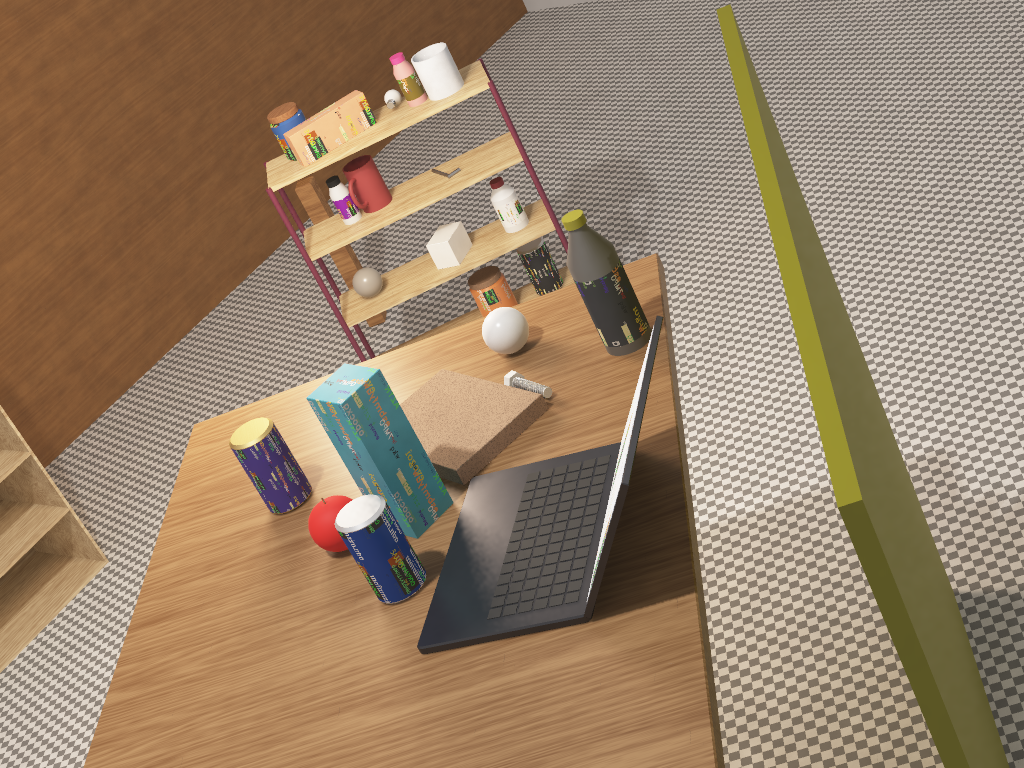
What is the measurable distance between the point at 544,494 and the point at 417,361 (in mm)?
514

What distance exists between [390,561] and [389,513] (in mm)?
57

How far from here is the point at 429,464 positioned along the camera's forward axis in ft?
7.008

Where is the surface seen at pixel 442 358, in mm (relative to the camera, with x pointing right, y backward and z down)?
(-102, -2504, -37)

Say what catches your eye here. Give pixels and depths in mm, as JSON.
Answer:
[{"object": "can", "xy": [270, 465], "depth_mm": 2282}, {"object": "bottle", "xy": [605, 288], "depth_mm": 2241}]

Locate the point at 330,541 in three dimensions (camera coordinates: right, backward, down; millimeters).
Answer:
(-228, -2151, 198)

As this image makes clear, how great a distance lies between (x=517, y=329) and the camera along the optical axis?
7.841 feet

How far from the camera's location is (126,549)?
4124 millimetres

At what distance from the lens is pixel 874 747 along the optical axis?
8.602ft

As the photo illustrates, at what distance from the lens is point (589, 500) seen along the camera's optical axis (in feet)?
6.648

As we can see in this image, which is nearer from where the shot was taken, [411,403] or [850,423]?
[850,423]

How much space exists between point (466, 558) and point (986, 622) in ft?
3.572

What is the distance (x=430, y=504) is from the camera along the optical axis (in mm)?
2144

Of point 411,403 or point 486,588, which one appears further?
point 411,403

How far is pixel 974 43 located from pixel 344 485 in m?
2.765

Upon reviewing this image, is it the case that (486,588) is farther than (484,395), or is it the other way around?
(484,395)

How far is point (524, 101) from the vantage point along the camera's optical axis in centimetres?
545.1

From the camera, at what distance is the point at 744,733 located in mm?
2761
